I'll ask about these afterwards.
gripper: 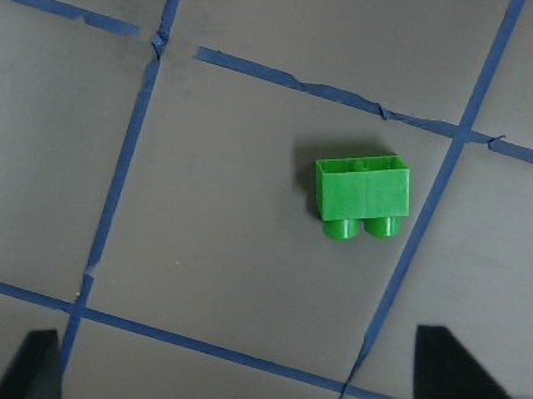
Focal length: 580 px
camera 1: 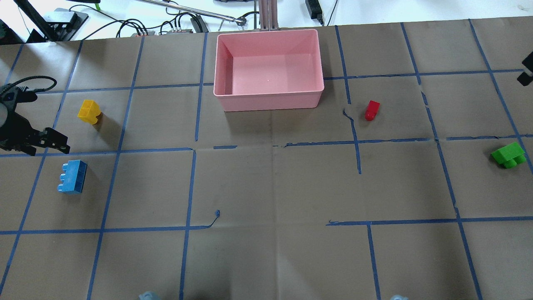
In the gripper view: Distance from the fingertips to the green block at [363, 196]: 0.284 m.
